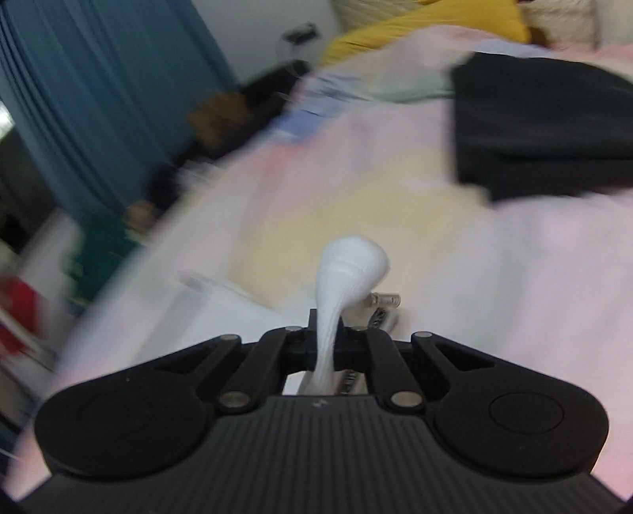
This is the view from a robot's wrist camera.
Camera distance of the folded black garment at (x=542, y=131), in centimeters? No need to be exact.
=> 26 centimetres
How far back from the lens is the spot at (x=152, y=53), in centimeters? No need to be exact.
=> 136 centimetres
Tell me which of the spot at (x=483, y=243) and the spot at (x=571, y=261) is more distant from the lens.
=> The spot at (x=483, y=243)
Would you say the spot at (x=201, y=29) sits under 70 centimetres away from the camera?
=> Nope
